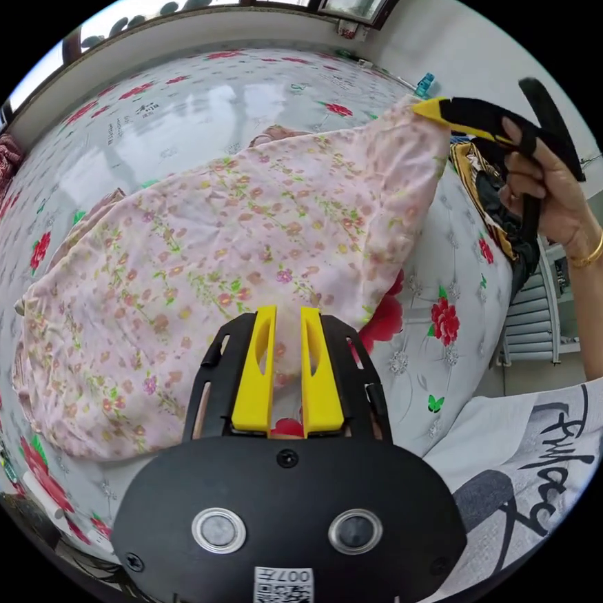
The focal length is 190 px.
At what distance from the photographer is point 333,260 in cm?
24.0

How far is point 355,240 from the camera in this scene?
0.26 m

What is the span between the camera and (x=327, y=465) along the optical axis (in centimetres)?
4.3

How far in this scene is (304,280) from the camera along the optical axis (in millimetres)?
223

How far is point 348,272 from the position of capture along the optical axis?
0.779 feet

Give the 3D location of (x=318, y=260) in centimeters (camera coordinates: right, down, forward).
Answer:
(2.2, -5.1, 23.8)

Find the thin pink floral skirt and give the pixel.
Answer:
[234,248]

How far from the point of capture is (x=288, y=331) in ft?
0.65

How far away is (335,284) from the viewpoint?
22.9 centimetres

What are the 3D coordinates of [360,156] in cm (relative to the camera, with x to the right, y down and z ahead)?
(12.0, -28.8, 31.4)

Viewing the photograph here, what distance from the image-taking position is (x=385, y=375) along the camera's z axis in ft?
0.82
